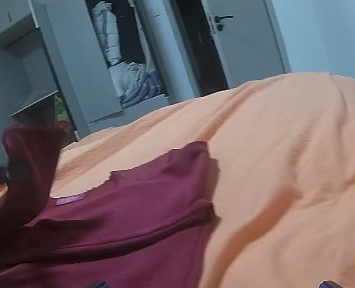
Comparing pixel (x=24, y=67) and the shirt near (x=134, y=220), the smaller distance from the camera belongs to the shirt near (x=134, y=220).
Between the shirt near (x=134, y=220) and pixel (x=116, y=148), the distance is 36.3 centimeters.
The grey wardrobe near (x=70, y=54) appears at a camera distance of 293.6 centimeters.
